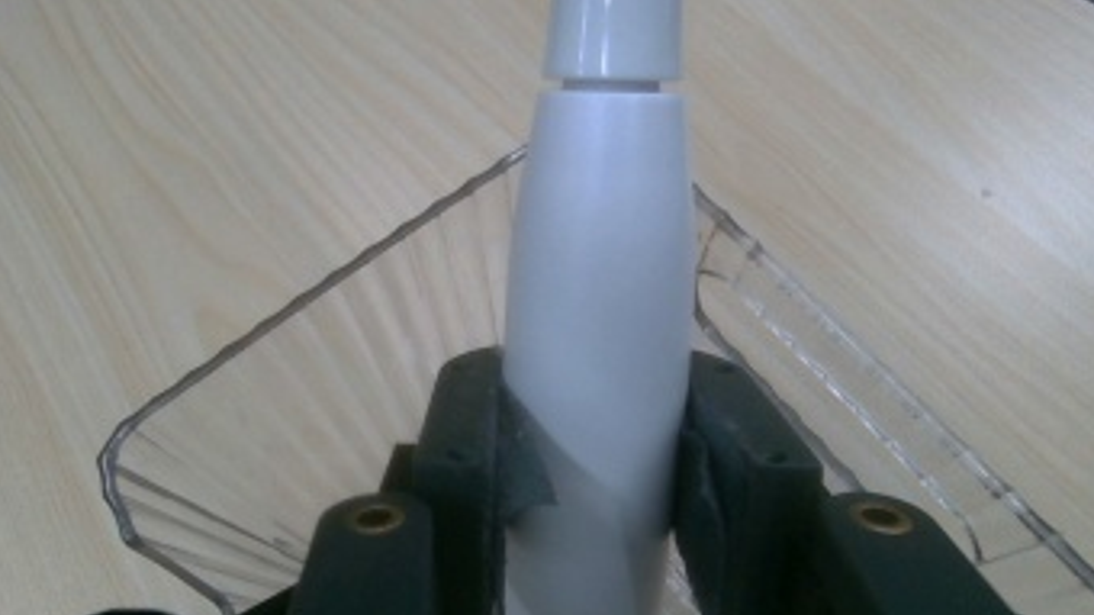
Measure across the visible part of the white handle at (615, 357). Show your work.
Physical span: about 2.3 cm
Opposite edges: (506, 357), (690, 357)
Span in the image = 690 - 506 = 184 px
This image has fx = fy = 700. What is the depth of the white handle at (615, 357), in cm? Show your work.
Distance from the camera = focal length * physical span / span in the image = 700 * 2.3 / 184 = 8.7 cm
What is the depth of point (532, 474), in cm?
8.8
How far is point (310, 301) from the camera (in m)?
0.225
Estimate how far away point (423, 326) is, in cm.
22.1
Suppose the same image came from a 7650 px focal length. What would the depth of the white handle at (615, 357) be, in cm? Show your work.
Distance from the camera = focal length * physical span / span in the image = 7650 * 2.3 / 184 = 95.6 cm
